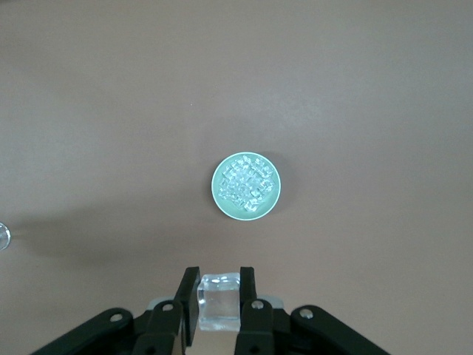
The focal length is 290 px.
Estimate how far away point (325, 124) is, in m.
0.590
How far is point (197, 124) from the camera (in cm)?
59.6
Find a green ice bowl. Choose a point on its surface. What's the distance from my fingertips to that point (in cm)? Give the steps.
Where the fingertips would meet: at (219, 282), depth ≈ 16.4 cm
Green ice bowl: at (247, 185), depth ≈ 58.2 cm
Ahead = object depth - fingertip depth = 58.2 - 16.4 = 41.8 cm
Right of the fingertips ≈ 2.9 cm
Down from the fingertips ≈ -4.6 cm
Total distance = √(ahead² + right² + down²) = √(41.8² + 2.9² + (-4.6)²) = 42.2 cm
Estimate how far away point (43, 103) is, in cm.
59.7
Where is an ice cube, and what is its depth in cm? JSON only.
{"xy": [221, 301], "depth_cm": 14.0}
